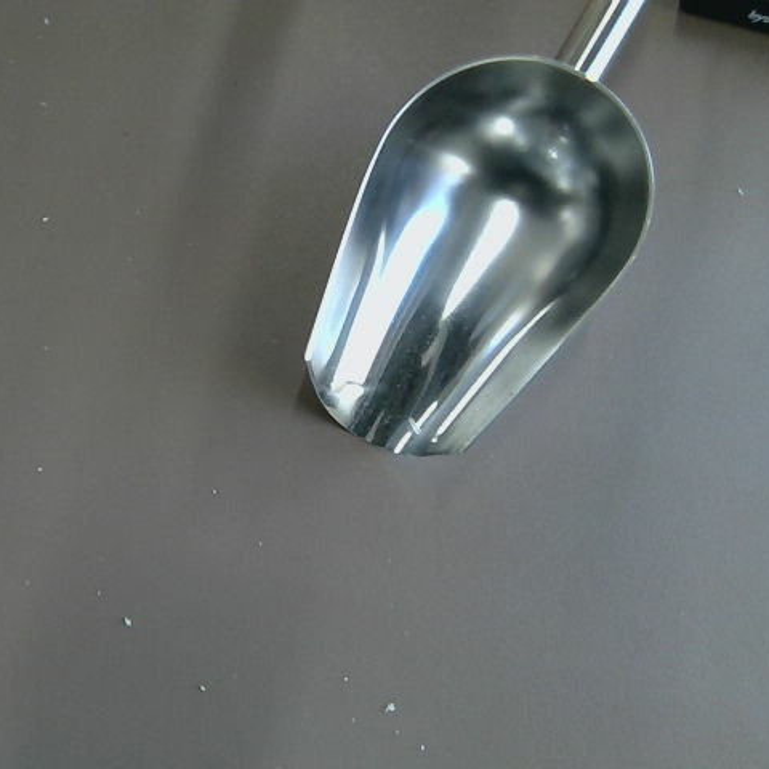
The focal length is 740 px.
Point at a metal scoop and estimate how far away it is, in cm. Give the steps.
Position in the image: (484, 257)
Edges: (325, 411), (600, 86)
Size in the image = sqrt((600 - 325)**2 + (411 - 86)**2) = 426 px
True size ~ 15.0 cm
Depth = focal length * true size / size in the image = 740 * 15.0 / 426 = 26.1 cm
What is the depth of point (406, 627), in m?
0.28
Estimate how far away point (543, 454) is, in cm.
28.9
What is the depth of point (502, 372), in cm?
26.9
